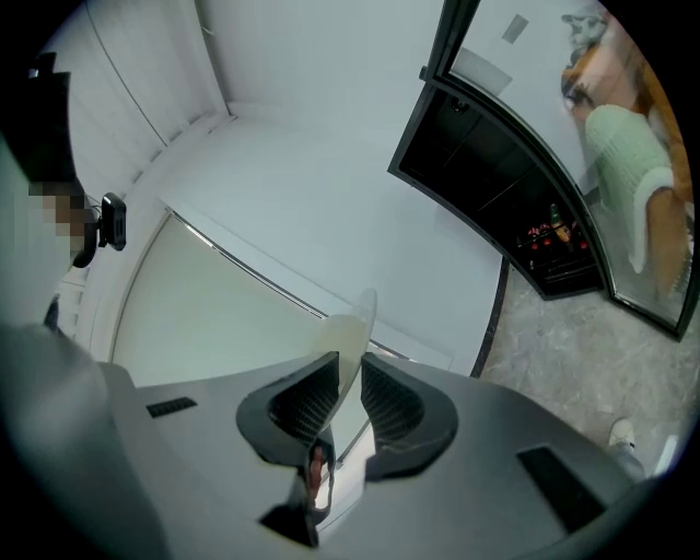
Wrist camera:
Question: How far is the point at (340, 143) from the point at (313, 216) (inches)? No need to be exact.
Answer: 23 inches

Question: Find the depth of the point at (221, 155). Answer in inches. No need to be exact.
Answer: 33 inches

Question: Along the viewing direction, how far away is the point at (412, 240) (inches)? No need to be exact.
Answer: 32 inches

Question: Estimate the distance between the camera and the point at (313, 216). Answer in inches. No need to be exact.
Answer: 31 inches

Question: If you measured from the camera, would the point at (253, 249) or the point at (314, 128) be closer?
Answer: the point at (253, 249)

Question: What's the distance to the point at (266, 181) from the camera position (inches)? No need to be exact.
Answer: 32 inches

